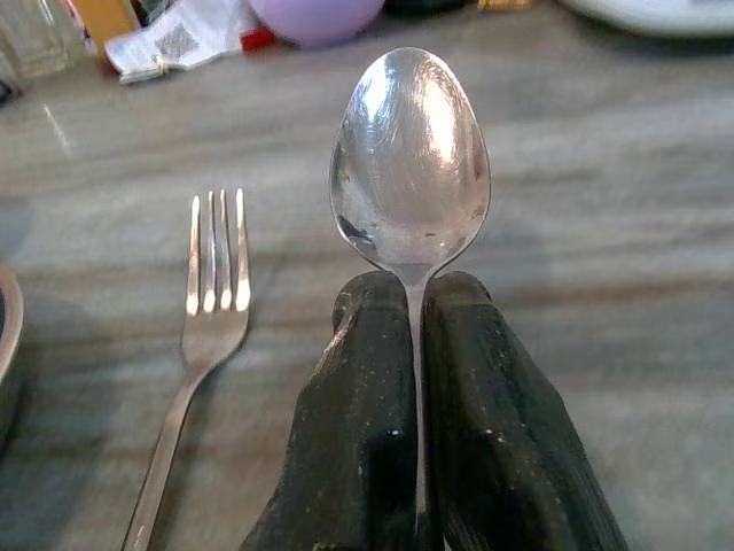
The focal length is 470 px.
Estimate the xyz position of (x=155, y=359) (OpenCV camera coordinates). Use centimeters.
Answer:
(-6.8, 3.0, 14.9)

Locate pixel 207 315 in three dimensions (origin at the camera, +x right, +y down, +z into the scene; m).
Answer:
(-0.055, 0.016, 0.160)

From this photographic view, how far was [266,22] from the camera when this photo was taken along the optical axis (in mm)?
413

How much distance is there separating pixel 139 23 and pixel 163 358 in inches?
17.37

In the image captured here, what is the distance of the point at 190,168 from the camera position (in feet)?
0.842

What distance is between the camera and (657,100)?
0.227 metres

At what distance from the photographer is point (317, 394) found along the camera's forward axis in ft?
0.213

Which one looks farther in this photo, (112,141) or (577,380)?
(112,141)

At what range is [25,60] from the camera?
1.674 ft

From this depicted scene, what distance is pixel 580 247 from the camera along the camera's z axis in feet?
0.516

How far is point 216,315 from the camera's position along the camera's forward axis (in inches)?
6.28

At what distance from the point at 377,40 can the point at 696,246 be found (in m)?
0.314

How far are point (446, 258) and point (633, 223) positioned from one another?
0.291 ft

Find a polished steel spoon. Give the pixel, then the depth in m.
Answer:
(410,161), 0.120 m

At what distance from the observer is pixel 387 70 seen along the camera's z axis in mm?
125

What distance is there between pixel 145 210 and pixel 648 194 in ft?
0.724

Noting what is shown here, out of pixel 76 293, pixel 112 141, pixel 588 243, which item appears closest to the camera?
pixel 588 243

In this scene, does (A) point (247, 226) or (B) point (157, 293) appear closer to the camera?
(B) point (157, 293)
